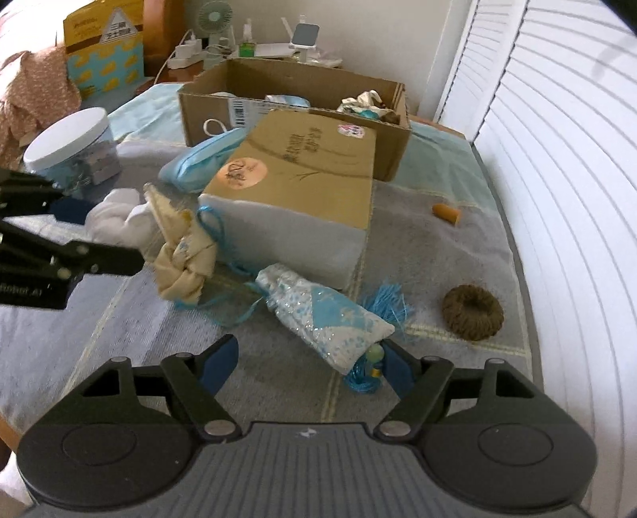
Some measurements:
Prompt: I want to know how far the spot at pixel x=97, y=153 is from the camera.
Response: Roughly 220 mm

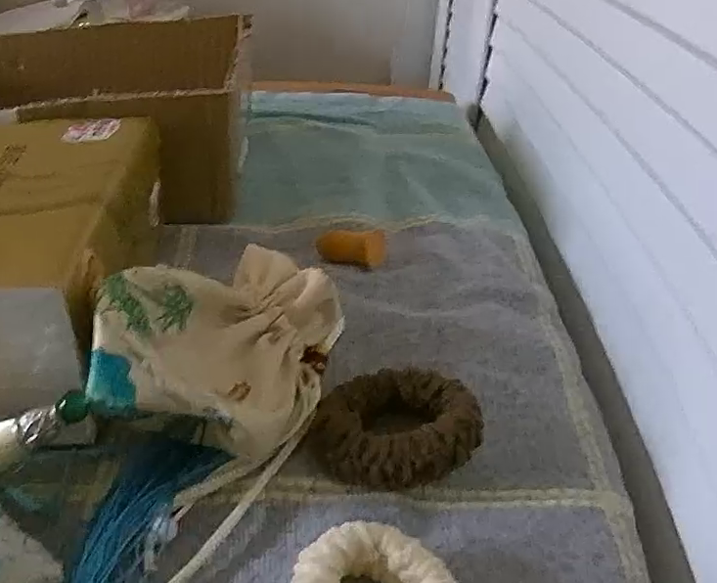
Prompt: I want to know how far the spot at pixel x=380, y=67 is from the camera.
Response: Roughly 1035 mm

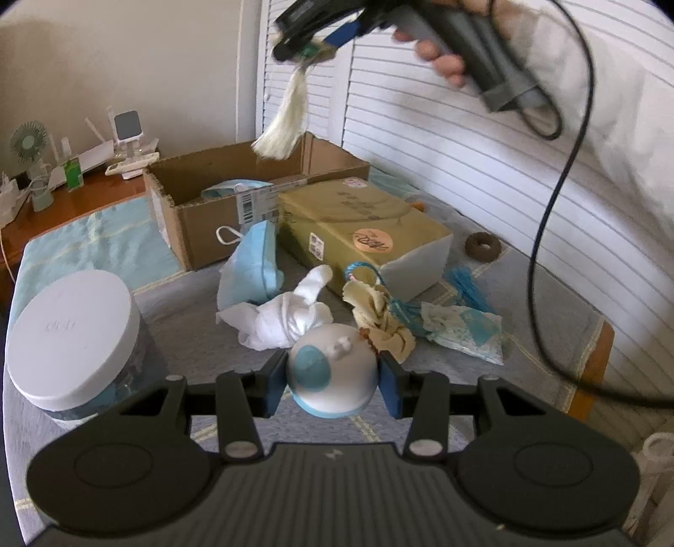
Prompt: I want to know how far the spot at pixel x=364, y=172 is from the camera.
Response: Roughly 340 mm

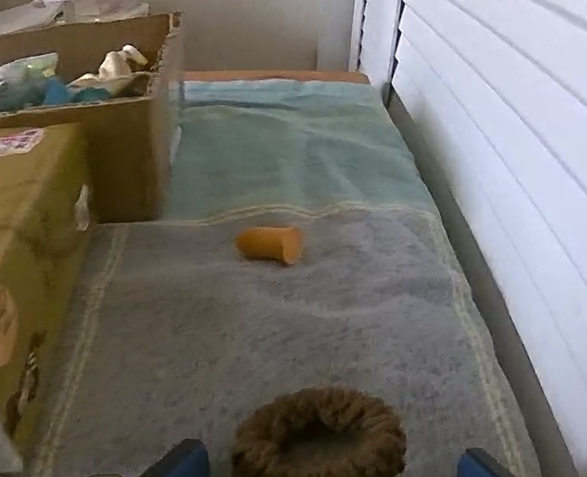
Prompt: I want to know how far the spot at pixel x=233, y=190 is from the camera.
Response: Roughly 288 mm

